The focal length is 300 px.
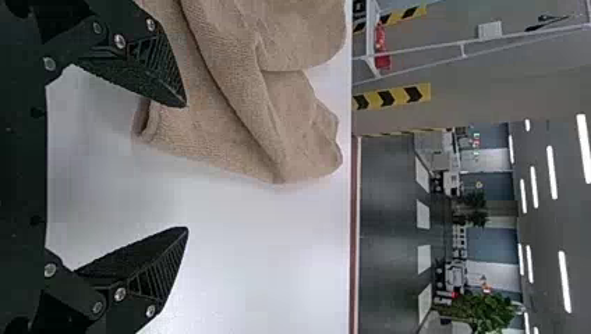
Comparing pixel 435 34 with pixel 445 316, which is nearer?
pixel 435 34

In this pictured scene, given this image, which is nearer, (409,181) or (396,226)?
(396,226)

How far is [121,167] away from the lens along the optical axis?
223 millimetres

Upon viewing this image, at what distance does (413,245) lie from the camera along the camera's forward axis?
5.671 meters

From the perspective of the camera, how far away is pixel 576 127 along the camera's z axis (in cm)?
541.9

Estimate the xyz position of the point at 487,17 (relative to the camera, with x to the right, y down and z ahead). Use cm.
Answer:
(121.9, -96.9, 195.4)

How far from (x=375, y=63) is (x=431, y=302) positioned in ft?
23.030

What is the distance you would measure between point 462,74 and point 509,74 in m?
0.259

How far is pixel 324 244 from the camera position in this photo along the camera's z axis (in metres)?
0.479

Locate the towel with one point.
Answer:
(230, 105)

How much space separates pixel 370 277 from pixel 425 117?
6.243 feet

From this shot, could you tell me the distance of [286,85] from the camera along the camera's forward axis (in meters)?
0.387

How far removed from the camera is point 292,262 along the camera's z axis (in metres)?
0.398

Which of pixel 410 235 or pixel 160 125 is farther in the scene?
pixel 410 235

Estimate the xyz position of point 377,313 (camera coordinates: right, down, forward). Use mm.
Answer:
(895, 1726, 3502)

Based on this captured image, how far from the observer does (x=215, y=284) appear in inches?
11.17

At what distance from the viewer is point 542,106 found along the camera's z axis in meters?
2.129

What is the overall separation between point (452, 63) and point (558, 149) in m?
6.308
